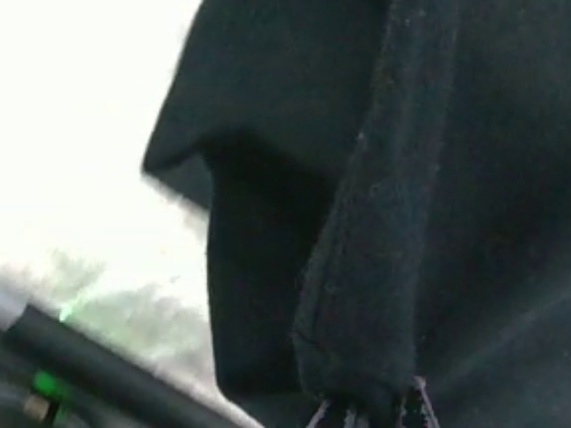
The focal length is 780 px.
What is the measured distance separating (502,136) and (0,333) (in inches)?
6.03

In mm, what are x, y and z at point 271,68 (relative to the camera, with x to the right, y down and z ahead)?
(-2, -32, 182)

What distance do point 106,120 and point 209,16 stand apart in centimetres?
3.8

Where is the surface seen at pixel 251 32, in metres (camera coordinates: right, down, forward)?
(-0.007, -0.039, 0.179)

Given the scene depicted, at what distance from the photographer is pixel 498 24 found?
16.9cm

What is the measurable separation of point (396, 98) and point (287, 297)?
59mm

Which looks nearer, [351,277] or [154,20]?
[351,277]

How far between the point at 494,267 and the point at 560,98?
0.046 metres

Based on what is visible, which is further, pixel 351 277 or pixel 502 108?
pixel 502 108

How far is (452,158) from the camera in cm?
18.3

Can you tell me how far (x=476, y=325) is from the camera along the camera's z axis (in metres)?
0.199

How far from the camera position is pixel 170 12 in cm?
18.2

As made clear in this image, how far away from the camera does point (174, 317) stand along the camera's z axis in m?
0.237

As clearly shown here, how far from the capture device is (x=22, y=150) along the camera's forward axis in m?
0.204

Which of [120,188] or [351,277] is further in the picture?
[120,188]

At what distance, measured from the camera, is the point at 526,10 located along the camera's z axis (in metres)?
0.167

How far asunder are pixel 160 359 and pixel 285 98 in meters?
0.103

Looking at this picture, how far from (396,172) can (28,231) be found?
0.356ft

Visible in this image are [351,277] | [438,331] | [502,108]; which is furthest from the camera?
[438,331]

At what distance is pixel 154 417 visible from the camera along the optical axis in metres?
0.257

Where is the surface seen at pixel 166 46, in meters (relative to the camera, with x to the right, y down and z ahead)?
(-0.026, -0.037, 0.187)

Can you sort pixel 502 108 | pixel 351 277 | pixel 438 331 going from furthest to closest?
1. pixel 438 331
2. pixel 502 108
3. pixel 351 277

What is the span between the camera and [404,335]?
0.506ft
